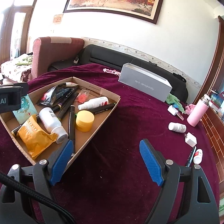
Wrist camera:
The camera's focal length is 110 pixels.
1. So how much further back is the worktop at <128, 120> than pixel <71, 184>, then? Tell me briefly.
About 7.2 inches further away.
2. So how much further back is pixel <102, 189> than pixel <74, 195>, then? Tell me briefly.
About 0.9 inches further away.
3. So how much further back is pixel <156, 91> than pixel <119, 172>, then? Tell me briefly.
About 13.2 inches further away.
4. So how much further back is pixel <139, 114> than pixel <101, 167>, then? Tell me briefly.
About 7.2 inches further away.
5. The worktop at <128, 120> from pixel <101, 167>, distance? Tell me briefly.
Looks like 6.8 inches.
